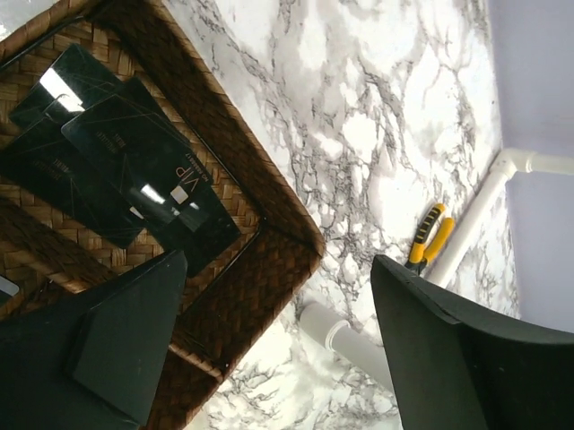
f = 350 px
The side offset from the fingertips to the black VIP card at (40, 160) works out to 131 millimeters left.
